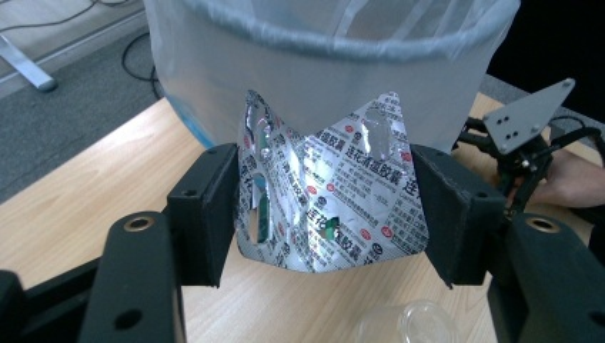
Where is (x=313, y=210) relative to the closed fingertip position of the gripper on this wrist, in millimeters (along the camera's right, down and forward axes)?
(-7, 10, -15)

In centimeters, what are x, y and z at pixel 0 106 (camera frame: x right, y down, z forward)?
(-121.1, -26.2, 123.6)

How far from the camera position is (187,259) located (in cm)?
8.0

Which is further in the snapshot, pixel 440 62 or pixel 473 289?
pixel 473 289

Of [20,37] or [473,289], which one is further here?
[20,37]

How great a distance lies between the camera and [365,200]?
9.6cm

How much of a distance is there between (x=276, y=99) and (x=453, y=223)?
0.393 ft

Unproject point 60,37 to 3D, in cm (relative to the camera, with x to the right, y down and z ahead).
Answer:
(-116.7, -64.5, 148.2)

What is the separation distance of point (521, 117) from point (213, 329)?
389 millimetres

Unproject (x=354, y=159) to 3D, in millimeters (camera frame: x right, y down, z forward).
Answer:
(17, -4, 101)

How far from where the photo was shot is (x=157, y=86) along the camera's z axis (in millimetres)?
1355

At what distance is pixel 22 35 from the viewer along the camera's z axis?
147.3cm

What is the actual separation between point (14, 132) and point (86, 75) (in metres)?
0.363

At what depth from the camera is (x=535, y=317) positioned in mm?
56

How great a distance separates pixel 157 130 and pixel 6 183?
3.355 ft

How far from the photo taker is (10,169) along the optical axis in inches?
42.92

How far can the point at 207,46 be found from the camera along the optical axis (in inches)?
6.54

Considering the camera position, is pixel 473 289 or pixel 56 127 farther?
pixel 56 127

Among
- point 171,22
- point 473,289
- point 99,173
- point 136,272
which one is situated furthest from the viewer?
point 99,173

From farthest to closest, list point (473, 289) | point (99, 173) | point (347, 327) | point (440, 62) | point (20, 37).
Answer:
point (20, 37) → point (99, 173) → point (473, 289) → point (347, 327) → point (440, 62)

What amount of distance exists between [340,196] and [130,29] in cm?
185.8

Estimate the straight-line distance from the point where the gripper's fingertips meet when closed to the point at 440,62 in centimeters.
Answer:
9.0

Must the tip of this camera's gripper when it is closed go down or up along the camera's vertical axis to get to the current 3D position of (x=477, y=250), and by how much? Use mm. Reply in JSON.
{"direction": "down", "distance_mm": 18}

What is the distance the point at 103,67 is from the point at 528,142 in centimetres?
162.5

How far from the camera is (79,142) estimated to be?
1.173 m

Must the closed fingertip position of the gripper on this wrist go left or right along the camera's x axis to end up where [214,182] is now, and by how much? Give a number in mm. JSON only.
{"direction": "left", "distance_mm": 34}

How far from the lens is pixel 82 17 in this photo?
1.573 metres
